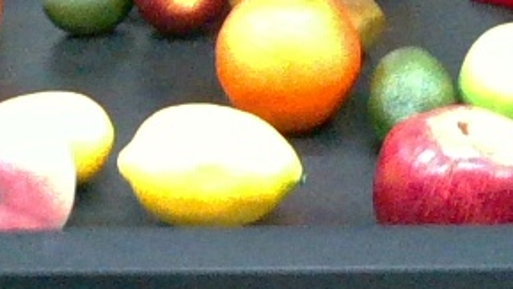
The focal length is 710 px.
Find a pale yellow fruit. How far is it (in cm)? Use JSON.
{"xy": [71, 121], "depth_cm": 38.5}
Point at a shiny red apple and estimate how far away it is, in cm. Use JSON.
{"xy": [462, 167], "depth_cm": 30.1}
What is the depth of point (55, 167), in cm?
33.2
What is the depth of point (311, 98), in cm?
43.7
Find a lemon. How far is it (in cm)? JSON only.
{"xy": [208, 164], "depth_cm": 32.9}
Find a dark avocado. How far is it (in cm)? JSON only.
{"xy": [410, 87], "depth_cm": 43.0}
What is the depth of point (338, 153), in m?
0.432
